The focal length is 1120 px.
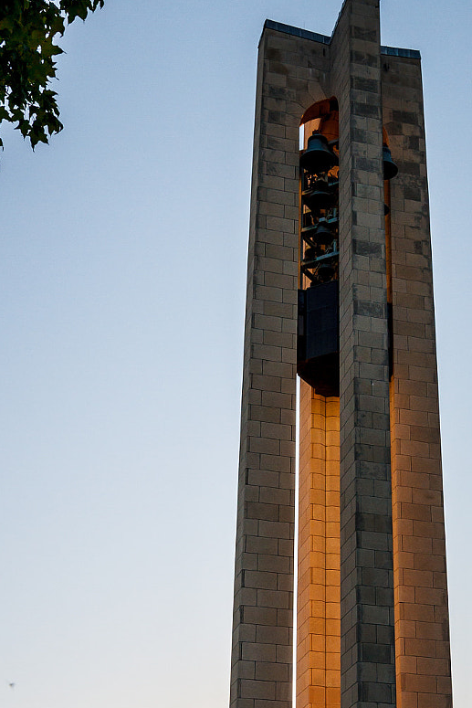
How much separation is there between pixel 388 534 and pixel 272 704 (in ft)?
18.0

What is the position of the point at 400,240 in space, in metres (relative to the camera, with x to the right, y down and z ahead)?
(5.19, -3.54, 35.56)

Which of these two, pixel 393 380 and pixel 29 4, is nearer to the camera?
pixel 29 4

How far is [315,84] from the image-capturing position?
3850 centimetres

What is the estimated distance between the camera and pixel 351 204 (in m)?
34.1

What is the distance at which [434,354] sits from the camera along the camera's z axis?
33.9 meters

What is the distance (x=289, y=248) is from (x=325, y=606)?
11.1 m

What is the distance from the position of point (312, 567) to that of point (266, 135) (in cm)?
1401

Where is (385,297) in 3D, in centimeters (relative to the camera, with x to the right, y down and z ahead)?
(449, -168, 3364)

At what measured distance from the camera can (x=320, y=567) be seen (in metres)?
32.3

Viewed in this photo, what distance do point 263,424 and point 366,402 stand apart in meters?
3.19

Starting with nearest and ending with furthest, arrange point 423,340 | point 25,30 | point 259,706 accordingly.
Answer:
point 25,30, point 259,706, point 423,340

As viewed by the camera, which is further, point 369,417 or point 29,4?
point 369,417

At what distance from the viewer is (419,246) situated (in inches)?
1403

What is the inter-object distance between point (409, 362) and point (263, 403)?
15.2 feet

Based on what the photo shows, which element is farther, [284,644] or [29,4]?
[284,644]

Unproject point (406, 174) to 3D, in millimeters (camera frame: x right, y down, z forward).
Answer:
(5569, -5800, 36921)

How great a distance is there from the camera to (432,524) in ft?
102

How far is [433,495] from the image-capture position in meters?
31.7

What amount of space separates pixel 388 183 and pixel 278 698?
1702 centimetres

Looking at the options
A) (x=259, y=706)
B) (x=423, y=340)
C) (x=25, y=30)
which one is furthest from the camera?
(x=423, y=340)

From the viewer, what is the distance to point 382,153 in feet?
116

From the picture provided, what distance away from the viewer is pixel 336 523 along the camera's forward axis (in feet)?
109
